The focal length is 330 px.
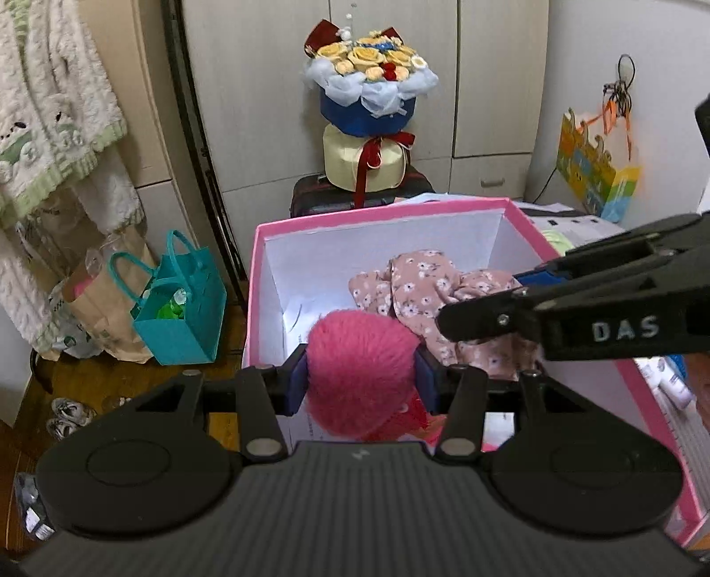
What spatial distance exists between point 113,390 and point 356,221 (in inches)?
47.05

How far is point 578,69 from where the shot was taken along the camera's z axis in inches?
27.34

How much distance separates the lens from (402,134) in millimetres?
682

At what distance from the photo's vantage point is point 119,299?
0.741 m

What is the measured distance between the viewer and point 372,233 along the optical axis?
9.98 inches

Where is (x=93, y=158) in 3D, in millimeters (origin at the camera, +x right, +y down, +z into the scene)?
(-689, -300, 619)

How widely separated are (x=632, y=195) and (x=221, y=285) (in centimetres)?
122.0

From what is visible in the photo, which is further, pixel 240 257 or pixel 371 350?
pixel 240 257

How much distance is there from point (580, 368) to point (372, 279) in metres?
0.157

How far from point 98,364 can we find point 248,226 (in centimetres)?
86.0

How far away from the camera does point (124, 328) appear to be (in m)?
0.763

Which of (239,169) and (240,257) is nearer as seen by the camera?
(239,169)

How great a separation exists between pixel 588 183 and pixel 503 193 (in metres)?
0.440

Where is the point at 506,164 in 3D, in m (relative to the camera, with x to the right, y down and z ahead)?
(0.520, -0.380, 1.037)

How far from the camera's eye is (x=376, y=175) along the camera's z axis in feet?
2.351

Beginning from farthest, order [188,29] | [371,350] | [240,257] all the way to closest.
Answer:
[240,257], [188,29], [371,350]

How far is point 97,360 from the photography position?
99.0cm

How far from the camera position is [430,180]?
1.014 meters

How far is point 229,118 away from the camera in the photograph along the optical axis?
2.419 feet

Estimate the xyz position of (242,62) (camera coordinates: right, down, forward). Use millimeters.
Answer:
(-283, -513, 653)

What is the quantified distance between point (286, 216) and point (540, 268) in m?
0.882

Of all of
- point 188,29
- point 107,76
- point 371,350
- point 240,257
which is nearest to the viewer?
point 371,350
